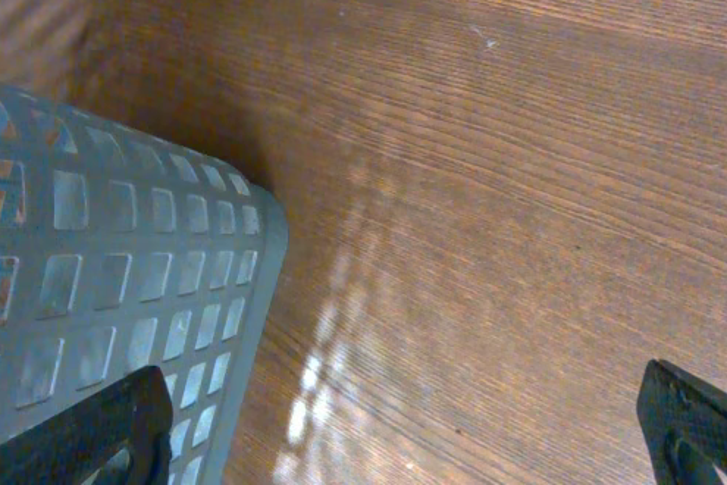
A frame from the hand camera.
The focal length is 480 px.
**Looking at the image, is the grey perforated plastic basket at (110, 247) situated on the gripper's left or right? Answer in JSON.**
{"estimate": "left"}

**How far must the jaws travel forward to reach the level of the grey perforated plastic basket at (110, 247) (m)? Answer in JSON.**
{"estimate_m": 0.102}

